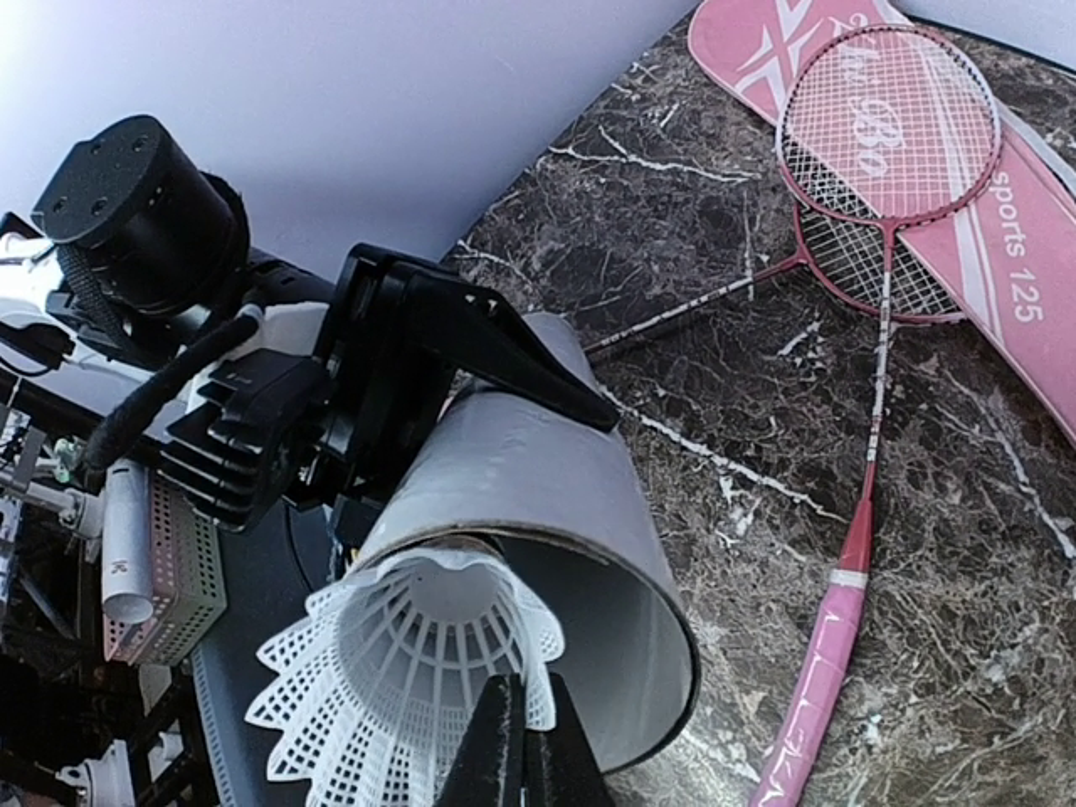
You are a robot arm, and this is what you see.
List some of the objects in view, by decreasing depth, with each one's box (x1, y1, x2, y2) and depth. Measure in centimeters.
pink badminton racket: [750, 25, 1002, 807]; 37.7 cm
pink badminton racket: [587, 205, 963, 360]; 37.1 cm

